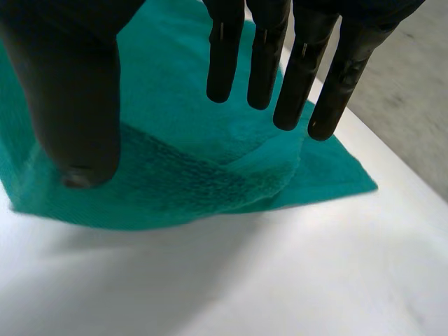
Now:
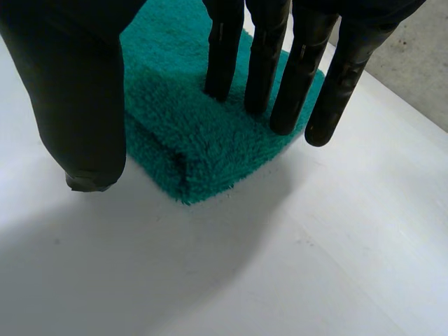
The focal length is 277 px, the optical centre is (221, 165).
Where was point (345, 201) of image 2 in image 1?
[281, 259]
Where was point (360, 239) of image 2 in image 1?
[283, 298]
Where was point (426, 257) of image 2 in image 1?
[351, 324]
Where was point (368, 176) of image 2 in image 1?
[318, 234]
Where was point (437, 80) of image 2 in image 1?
[428, 138]
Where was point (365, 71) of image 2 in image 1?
[360, 120]
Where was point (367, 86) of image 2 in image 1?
[356, 137]
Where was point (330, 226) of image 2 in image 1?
[254, 282]
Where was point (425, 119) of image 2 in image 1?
[412, 174]
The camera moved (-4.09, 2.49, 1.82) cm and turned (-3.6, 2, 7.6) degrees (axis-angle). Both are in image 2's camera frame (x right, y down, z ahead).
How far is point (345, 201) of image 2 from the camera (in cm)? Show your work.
Match in image 1: (281, 259)
Lens distortion: small
Corrected for the turn = (281, 259) rotated by (3.6, -2, -7.6) degrees = (280, 232)
Shift in x = 280 - 345 = -65 px
Pixels from centre = 280 - 221 = 59 px
Depth = (focal length × move right - pixels from centre × move ahead) / shift = (277 × (-4.09) - 59 × 1.82) / (-65) = (-1132.93 - 107.38) / (-65) = -1240.31 / (-65) = 19.1 cm
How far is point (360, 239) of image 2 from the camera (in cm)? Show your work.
Match in image 1: (283, 298)
Lens distortion: small
Corrected for the turn = (283, 298) rotated by (3.6, -2, -7.6) degrees = (287, 268)
Shift in x = 287 - 360 = -73 px
Pixels from centre = 287 - 221 = 66 px
Depth = (focal length × move right - pixels from centre × move ahead) / shift = (277 × (-4.09) - 66 × 1.82) / (-73) = (-1132.93 - 120.12) / (-73) = -1253.05 / (-73) = 17.2 cm
